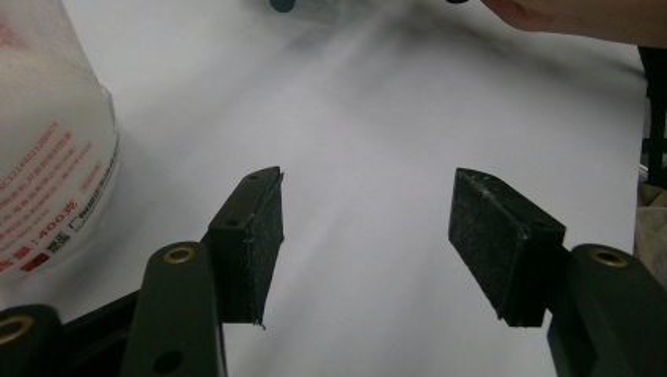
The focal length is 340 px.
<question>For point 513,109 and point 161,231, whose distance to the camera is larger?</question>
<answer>Looks like point 513,109.</answer>
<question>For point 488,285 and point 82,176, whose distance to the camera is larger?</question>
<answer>That would be point 82,176.</answer>
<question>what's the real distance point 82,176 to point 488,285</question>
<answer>Straight line: 143 millimetres.</answer>
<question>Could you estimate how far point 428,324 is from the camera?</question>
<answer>175 millimetres, roughly.</answer>
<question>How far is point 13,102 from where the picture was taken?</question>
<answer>It's roughly 93 millimetres from the lens.</answer>
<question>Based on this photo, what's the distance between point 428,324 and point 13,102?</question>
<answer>approx 185 millimetres</answer>
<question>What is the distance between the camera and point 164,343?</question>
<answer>Its depth is about 49 millimetres.</answer>
